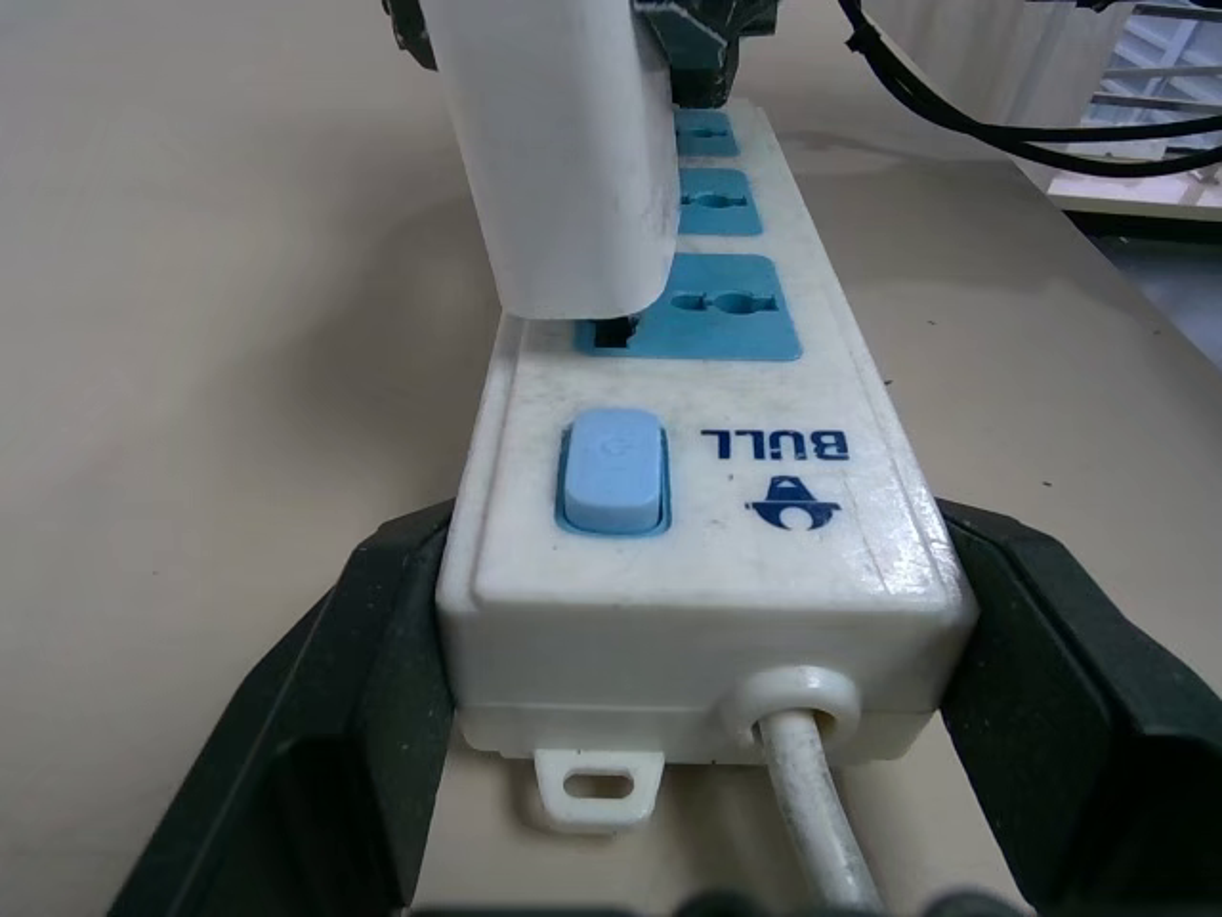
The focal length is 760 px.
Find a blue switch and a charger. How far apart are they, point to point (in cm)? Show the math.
Blue switch: pixel (611, 474), depth ≈ 8.5 cm
Charger: pixel (556, 153), depth ≈ 8.0 cm
Offset across the image ≈ 3.5 cm
Depth offset = 8.5 - 8.0 = 0.5 cm
Distance = √(offset across the image² + depth offset²) = √(3.5² + 0.5²) = 3.5 cm
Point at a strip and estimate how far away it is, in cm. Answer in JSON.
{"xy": [709, 516], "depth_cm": 8.6}
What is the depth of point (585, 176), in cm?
8.2
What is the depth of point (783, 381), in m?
0.104
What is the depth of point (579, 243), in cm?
9.0
